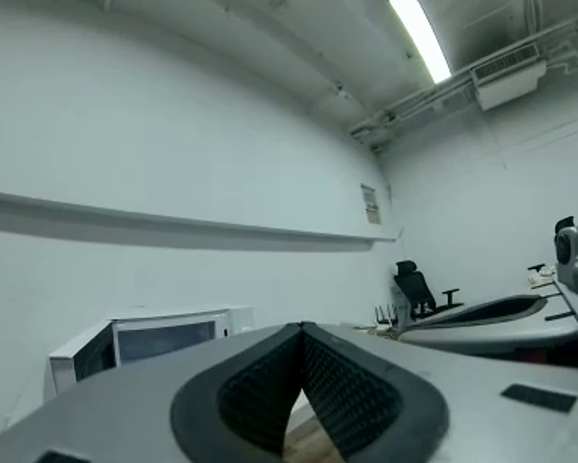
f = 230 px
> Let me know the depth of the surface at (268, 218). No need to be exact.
Around 5 ft.
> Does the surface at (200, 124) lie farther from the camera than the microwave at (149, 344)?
Yes.
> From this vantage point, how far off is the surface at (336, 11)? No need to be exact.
Around 5 ft.
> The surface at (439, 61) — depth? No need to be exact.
Around 5 ft.
